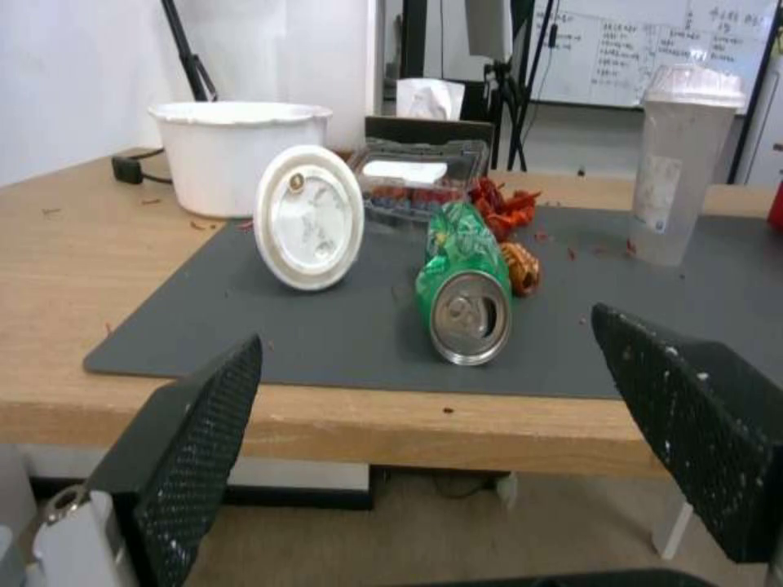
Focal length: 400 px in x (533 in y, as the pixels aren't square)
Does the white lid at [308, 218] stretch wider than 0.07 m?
yes
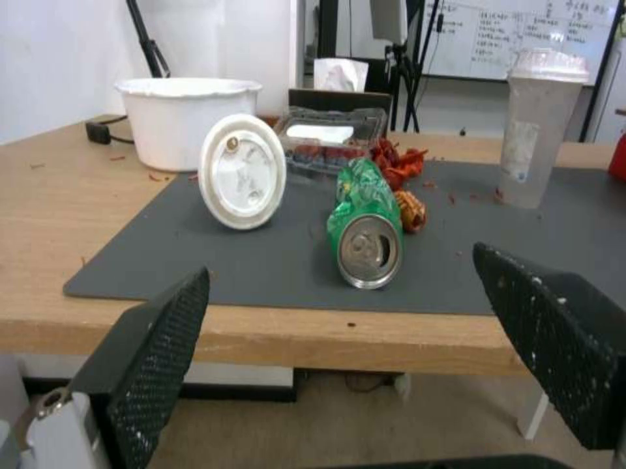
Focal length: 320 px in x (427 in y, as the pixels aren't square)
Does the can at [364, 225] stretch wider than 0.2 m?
no
